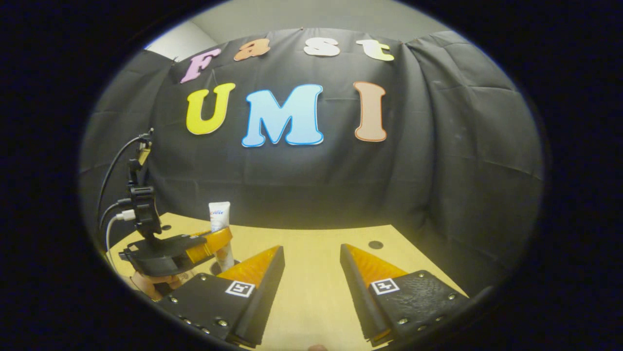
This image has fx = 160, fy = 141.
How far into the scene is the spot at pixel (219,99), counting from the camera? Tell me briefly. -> Maybe 59.9 cm.
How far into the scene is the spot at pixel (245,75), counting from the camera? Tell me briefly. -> Maybe 58.1 cm.
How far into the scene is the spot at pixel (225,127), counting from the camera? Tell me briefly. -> Maybe 61.9 cm.
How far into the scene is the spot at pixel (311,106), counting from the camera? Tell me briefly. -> Maybe 58.8 cm.
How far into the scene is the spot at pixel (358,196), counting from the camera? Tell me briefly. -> Maybe 64.6 cm.
